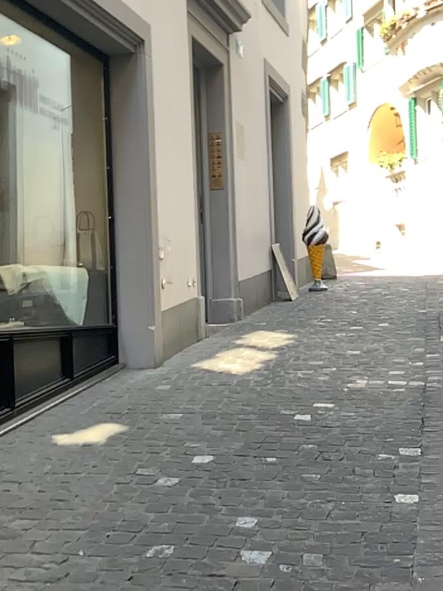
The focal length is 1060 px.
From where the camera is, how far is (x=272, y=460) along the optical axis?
4.46 metres

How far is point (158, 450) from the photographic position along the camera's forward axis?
466cm

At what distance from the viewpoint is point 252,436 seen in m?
4.87

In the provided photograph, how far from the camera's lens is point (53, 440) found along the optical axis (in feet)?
16.0

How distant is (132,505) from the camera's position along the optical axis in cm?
392

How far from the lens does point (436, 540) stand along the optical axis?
136 inches
